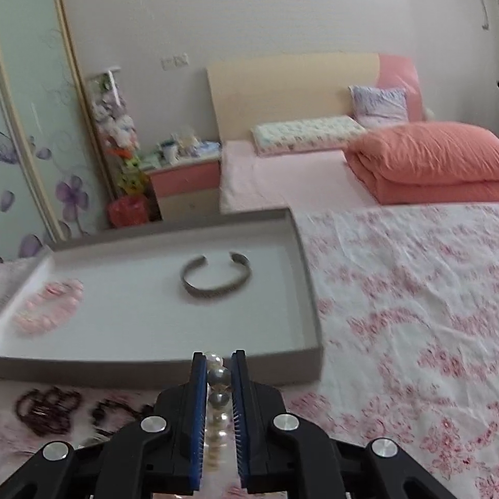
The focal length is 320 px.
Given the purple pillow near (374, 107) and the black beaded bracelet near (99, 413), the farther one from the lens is the purple pillow.
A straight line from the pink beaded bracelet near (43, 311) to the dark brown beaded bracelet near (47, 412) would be 14.8 cm long.
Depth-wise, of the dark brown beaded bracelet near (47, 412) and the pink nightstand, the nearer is the dark brown beaded bracelet.
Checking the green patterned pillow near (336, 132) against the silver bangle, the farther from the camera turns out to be the green patterned pillow.
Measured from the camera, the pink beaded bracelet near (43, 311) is 31.7 cm away.
